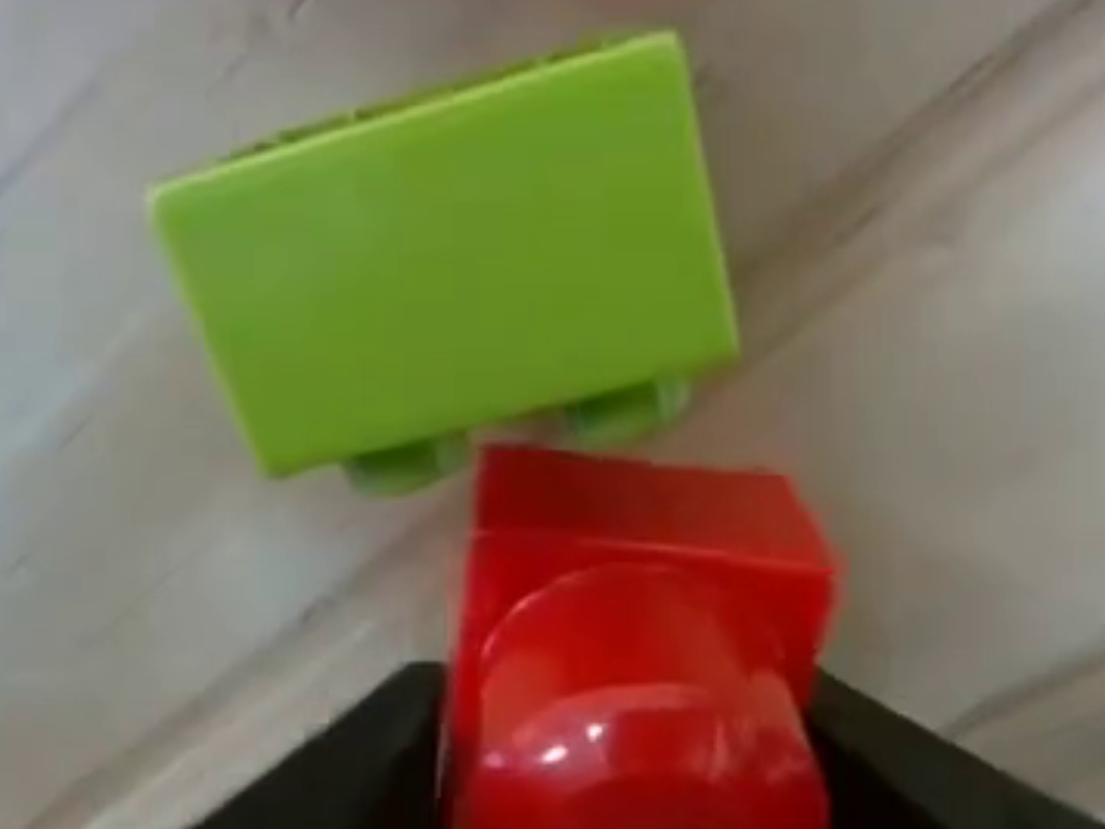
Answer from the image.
What's the minimum gripper opening that fits around the block at (451,259)?
0.019m
Longest visible extent of the block at (451,259)?
0.031m
Depth of the block at (451,259) from the viewer?
0.058m
